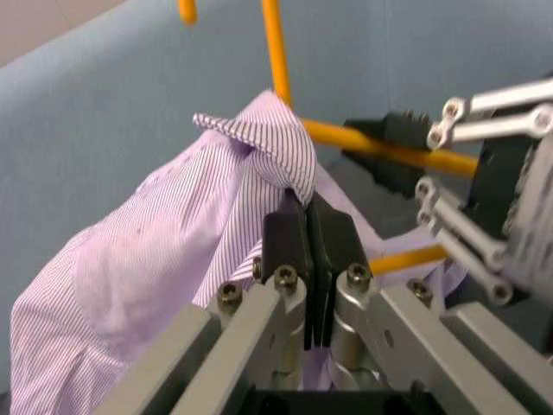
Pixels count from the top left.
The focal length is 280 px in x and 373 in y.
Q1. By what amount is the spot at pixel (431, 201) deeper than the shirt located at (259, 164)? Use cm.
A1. 3.8 cm

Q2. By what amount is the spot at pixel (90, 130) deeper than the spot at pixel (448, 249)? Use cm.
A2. 30.8 cm

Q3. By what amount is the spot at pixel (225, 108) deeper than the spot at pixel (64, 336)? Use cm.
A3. 37.7 cm

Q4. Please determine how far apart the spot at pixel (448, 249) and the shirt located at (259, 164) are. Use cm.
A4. 12.6 cm

